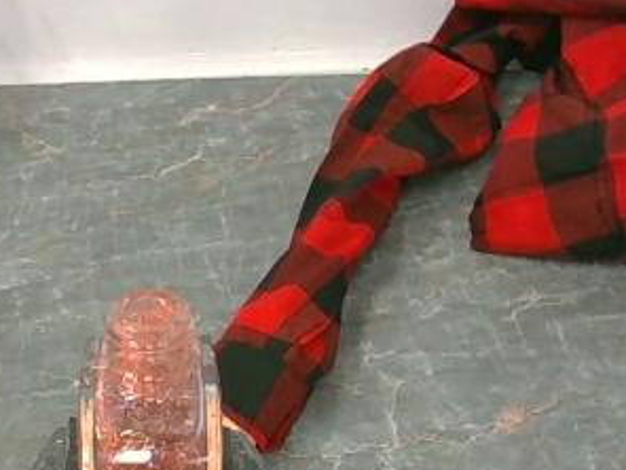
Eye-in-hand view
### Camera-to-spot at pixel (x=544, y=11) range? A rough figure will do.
Approximately 620 mm.

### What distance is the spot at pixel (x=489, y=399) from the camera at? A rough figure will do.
460 mm, roughly.

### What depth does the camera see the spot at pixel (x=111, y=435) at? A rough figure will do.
The spot at pixel (x=111, y=435) sits about 107 mm away.

